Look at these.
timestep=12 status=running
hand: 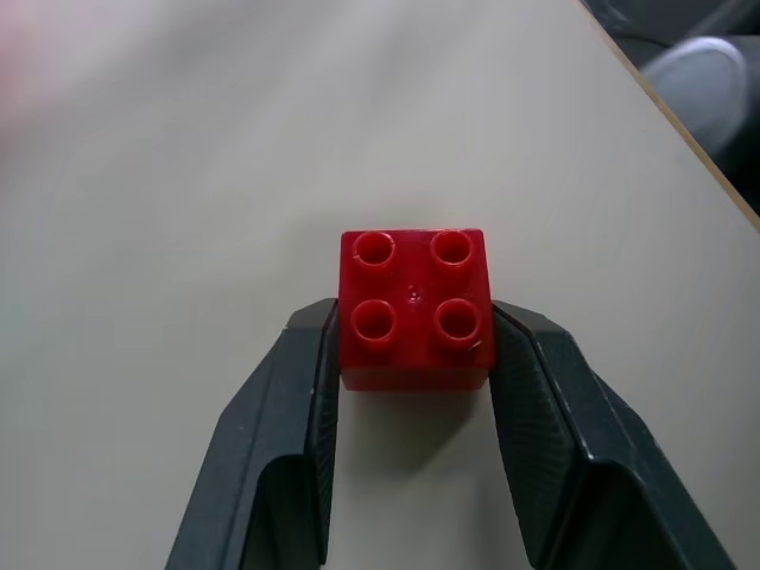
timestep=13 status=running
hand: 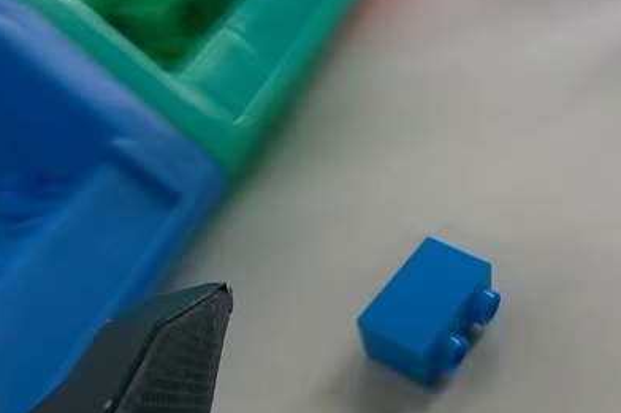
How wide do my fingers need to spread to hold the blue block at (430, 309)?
My estimate is 0.026 meters.

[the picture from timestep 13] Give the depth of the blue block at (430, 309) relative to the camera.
It's roughly 0.148 meters from the lens.

